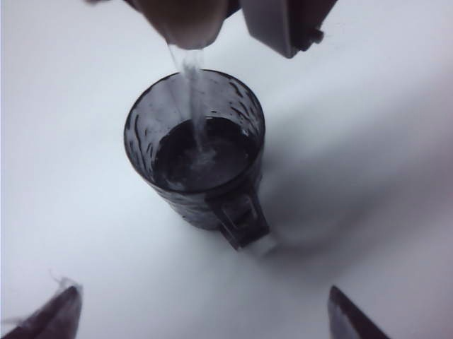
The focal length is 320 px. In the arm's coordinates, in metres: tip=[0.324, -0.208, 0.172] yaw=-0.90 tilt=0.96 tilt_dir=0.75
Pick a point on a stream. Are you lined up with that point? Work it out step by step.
Stream: at (192, 92)
Where the gripper would land if lowered vertically: (240, 315)
Offset right in the picture ≈ -0.023 m
Offset up in the picture ≈ 0.122 m
Picture right, in the arm's axes = (cos(yaw), sin(yaw)) = (cos(-0.90), sin(-0.90)) = (0.622, -0.783)
Picture up, in the arm's axes = (-sin(yaw), cos(yaw)) = (0.783, 0.622)
Move = offset right · picture right + offset up · picture up = -0.023 · (0.622, -0.783) + 0.122 · (0.783, 0.622) = (0.081, 0.094) m
Target = tip + move = (0.324, -0.208) + (0.081, 0.094) = (0.405, -0.114) m
Length of the move = √(0.081² + 0.094²) = 0.124 m
Lined up (within 0.02 m)? 0.124 ≥ 0.02, so no
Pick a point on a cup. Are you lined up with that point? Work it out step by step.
Cup: at (195, 145)
Where the gripper would land if lowered vertically: (240, 315)
Offset right in the picture ≈ -0.033 m
Offset up in the picture ≈ 0.117 m
Picture right, in the arm's axes = (cos(yaw), sin(yaw)) = (cos(-0.90), sin(-0.90)) = (0.622, -0.783)
Picture up, in the arm's axes = (-sin(yaw), cos(yaw)) = (0.783, 0.622)
Move = offset right · picture right + offset up · picture up = -0.033 · (0.622, -0.783) + 0.117 · (0.783, 0.622) = (0.071, 0.099) m
Target = tip + move = (0.324, -0.208) + (0.071, 0.099) = (0.395, -0.109) m
Length of the move = √(0.071² + 0.099²) = 0.122 m
Lined up (within 0.02 m)? 0.122 ≥ 0.02, so no
